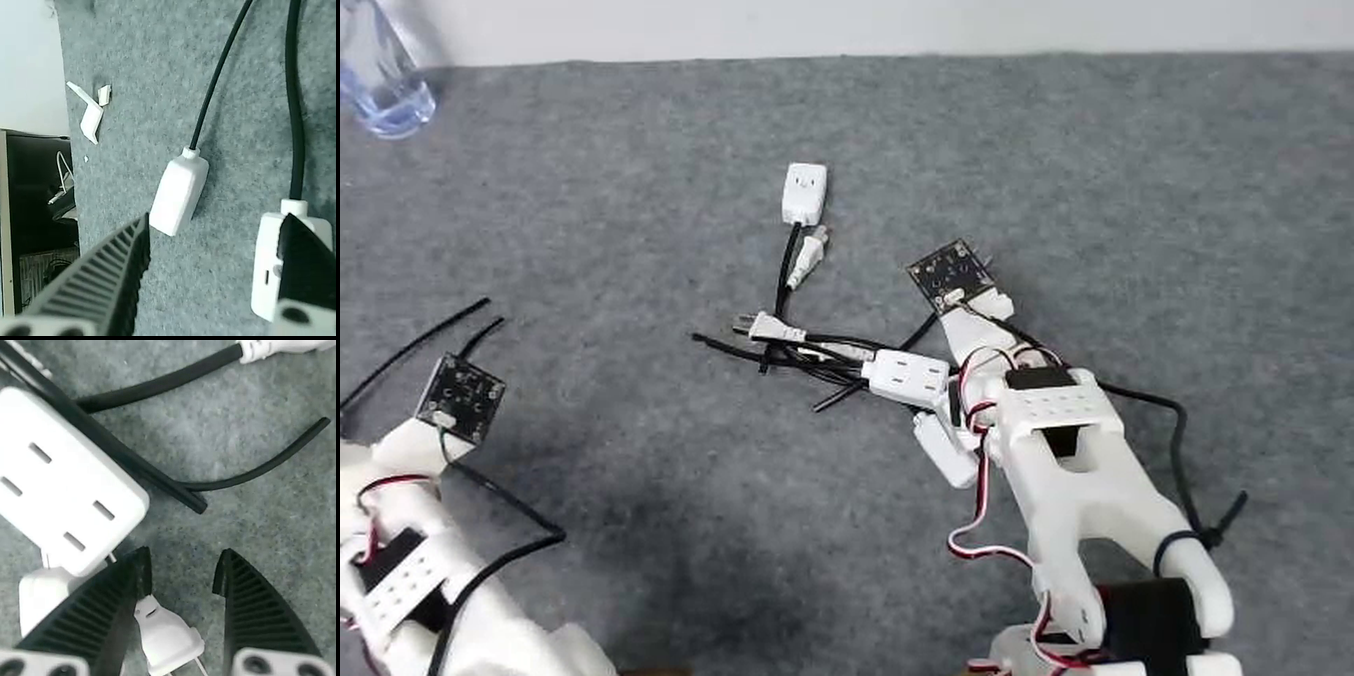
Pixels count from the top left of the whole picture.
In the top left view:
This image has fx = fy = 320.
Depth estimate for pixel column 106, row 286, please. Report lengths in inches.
around 3 inches

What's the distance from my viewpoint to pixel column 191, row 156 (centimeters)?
around 20 centimeters

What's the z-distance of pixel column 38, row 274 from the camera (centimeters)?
around 174 centimeters

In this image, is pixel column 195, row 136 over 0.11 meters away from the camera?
yes

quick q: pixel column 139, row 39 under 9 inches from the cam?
no

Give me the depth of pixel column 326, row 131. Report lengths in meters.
around 0.14 meters

